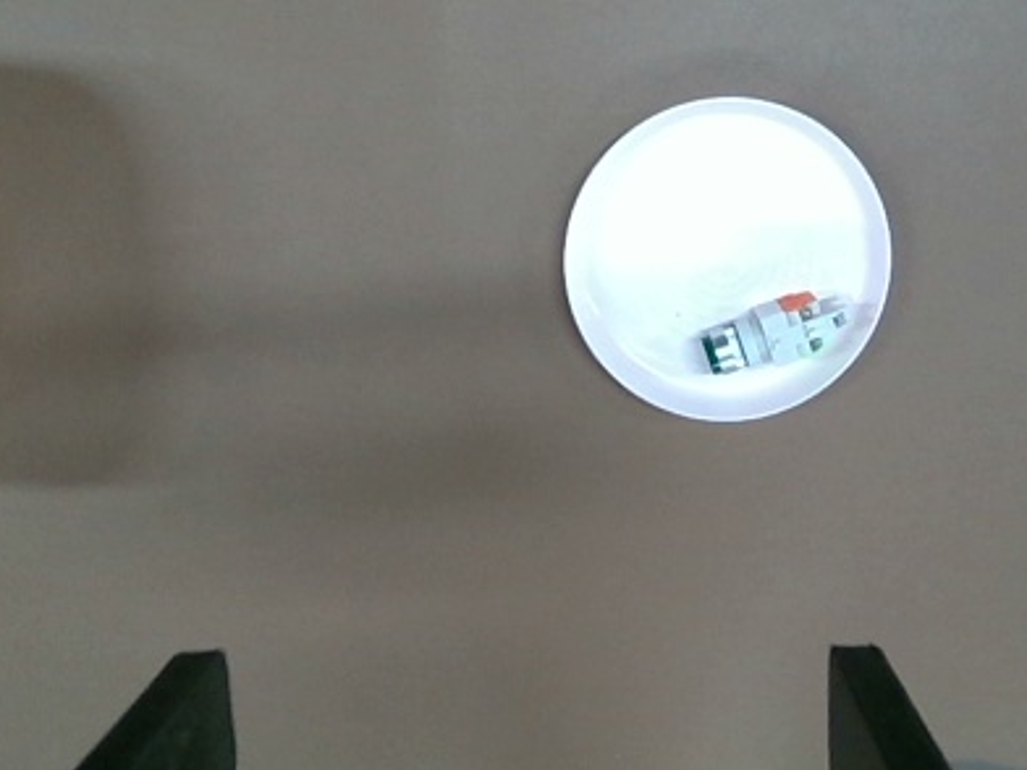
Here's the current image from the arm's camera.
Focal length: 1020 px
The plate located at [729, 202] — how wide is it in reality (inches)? 7.3 inches
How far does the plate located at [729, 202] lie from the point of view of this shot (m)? 0.585 metres
